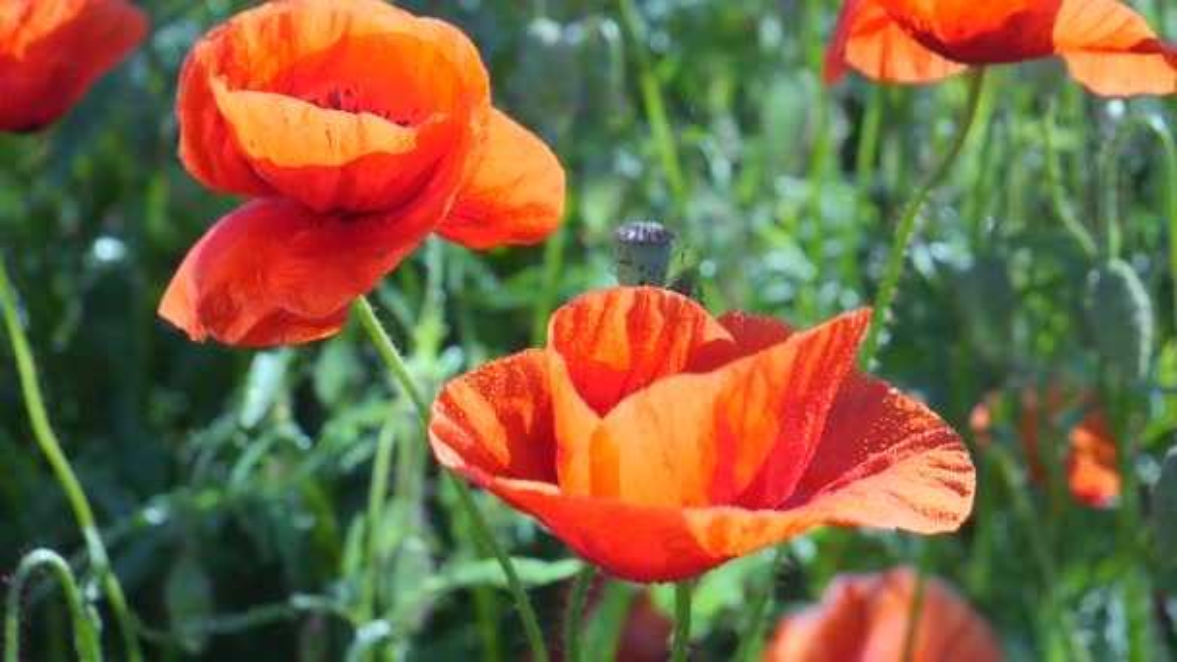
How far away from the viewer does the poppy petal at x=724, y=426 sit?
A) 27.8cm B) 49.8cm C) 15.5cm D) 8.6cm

B

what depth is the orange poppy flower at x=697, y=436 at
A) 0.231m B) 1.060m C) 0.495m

C

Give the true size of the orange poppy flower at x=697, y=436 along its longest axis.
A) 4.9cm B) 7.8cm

B

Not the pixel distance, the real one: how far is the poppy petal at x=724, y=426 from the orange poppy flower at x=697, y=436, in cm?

0.5cm

